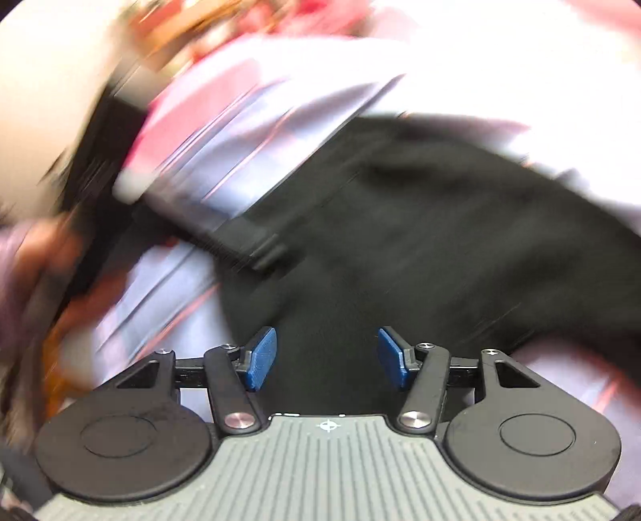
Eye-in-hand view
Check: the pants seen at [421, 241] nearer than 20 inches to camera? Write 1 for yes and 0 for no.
1
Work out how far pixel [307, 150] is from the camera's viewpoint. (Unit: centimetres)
35.7 centimetres.
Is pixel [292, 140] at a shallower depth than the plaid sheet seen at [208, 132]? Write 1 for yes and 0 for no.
1
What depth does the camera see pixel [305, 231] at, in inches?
11.3 inches.
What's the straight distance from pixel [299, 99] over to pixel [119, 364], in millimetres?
458 millimetres.
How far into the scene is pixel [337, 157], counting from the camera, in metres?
0.325 metres.
